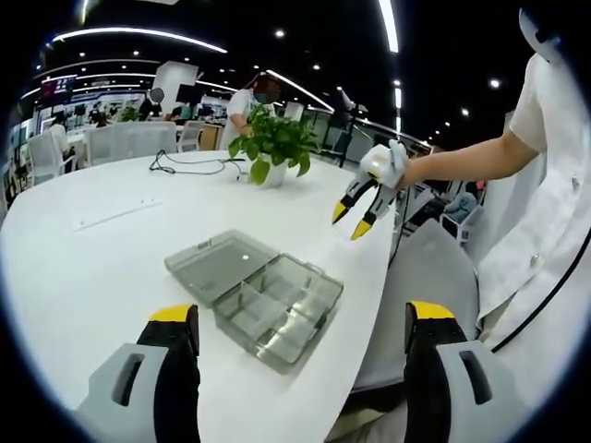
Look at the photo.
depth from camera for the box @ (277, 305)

27.6cm

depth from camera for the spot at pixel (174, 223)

37.5cm

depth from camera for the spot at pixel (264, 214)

53.7cm

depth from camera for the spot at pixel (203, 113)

414.9cm

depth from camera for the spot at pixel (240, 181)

73.6cm

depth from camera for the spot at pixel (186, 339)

6.1cm

